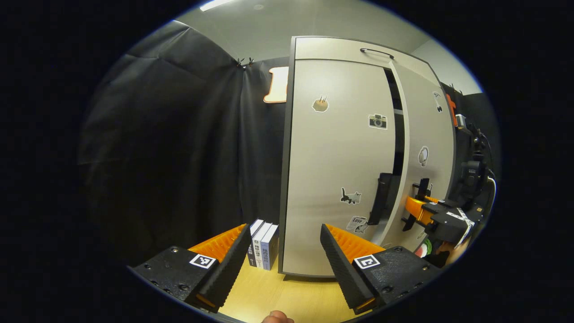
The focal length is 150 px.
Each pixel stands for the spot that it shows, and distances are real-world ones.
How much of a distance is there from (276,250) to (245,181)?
508 millimetres

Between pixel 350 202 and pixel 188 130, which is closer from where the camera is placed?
pixel 350 202

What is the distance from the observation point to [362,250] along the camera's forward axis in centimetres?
8.1

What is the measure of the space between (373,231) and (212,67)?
1.01m

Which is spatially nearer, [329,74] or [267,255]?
[329,74]

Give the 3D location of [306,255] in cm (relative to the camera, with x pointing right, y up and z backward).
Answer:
(5.9, -31.4, -35.1)

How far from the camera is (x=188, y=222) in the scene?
0.49m

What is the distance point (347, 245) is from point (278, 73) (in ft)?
3.15

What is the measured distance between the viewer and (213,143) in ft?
2.15

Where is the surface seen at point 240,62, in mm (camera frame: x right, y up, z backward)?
(-326, 811, -726)

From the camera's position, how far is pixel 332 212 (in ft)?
1.04

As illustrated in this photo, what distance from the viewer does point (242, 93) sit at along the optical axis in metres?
0.83

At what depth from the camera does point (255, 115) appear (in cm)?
82.2

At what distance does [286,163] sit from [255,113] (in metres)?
0.63

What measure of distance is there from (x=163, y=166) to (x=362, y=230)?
0.69 m

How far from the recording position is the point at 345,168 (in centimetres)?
30.0

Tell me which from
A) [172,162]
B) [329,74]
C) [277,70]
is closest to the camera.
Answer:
[329,74]

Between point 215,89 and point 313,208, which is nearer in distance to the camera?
point 313,208

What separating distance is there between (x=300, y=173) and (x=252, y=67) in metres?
0.98

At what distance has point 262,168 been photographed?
0.85m

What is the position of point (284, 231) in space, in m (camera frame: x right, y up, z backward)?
(-0.007, -0.210, -0.355)

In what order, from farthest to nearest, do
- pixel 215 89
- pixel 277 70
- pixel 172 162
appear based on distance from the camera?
pixel 277 70 → pixel 215 89 → pixel 172 162

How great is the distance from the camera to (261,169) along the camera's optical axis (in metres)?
0.85
